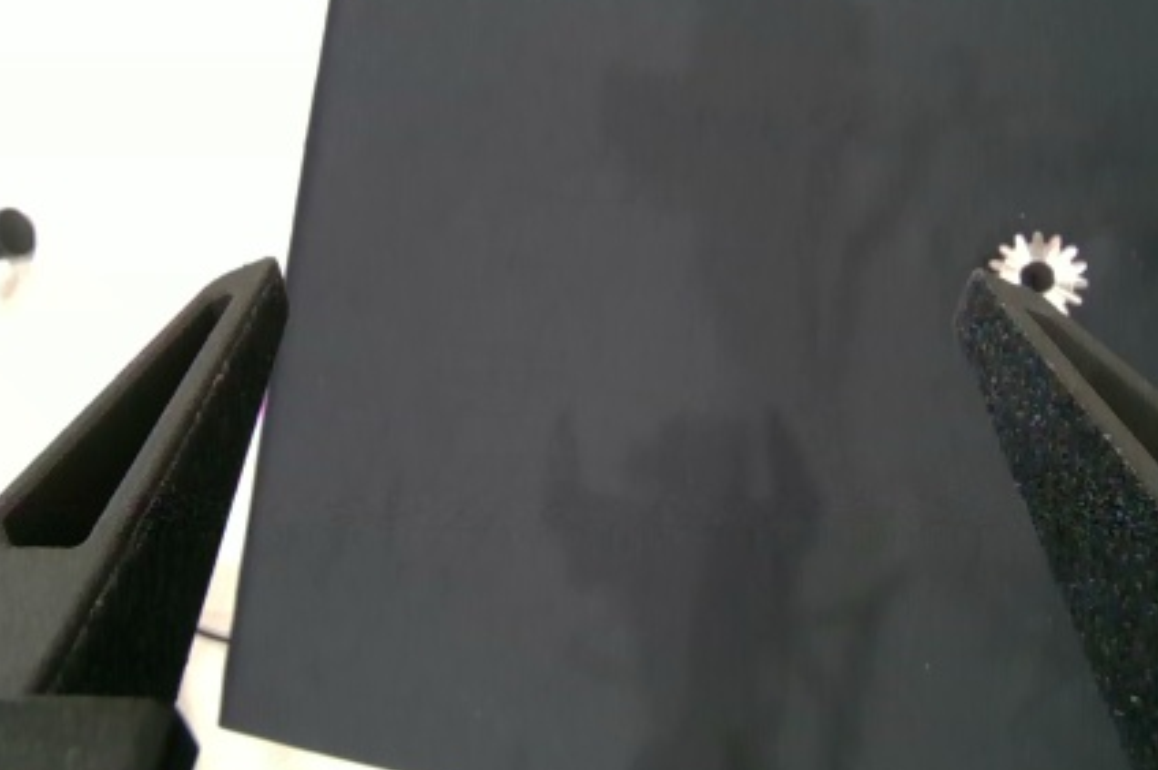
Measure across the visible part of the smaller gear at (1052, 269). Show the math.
Physical span ≈ 3.8 cm
Edges: (1009, 245), (1085, 288)
Span in the image = √((1085 − 1009)² + (288 − 245)²) = 87 px
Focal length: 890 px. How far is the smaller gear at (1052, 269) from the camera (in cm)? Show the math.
Distance = focal length × physical span ÷ span in the image = 890 × 3.8 ÷ 87 = 38.9 cm
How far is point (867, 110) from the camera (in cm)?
44.6
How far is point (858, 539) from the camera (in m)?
0.431
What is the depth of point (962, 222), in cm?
43.3
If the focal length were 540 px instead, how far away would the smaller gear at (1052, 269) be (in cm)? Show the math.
Distance = focal length × physical span ÷ span in the image = 540 × 3.8 ÷ 87 = 23.6 cm
